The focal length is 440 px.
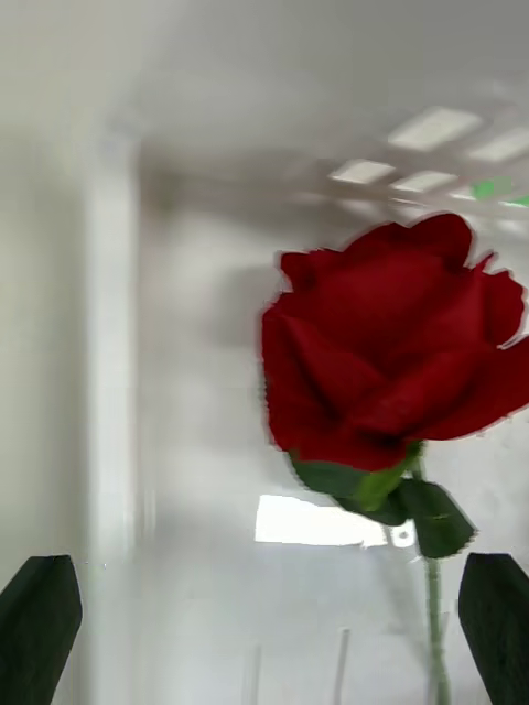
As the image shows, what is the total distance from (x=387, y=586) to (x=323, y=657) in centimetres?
4.9

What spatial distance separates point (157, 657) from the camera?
19.9cm

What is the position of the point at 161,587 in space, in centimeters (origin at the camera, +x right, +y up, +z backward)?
(-4.4, -10.5, -19.2)

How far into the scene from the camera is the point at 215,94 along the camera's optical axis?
6.11 inches

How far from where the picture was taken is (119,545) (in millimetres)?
182

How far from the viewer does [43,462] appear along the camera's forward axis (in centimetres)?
16.7

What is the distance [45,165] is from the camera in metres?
0.147

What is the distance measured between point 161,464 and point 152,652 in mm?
94

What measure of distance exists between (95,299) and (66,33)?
0.087 metres

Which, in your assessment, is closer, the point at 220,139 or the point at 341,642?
the point at 220,139

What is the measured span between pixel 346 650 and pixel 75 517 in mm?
159

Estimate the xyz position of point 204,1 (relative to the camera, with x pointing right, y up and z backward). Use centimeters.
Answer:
(-1.9, 12.2, -14.8)

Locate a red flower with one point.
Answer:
[386,353]

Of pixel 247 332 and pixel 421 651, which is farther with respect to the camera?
pixel 421 651

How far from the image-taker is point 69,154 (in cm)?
14.8

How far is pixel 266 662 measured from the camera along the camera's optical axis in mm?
215

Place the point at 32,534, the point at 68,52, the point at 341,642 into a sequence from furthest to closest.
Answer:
the point at 341,642 → the point at 32,534 → the point at 68,52

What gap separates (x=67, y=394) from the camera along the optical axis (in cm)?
16.4
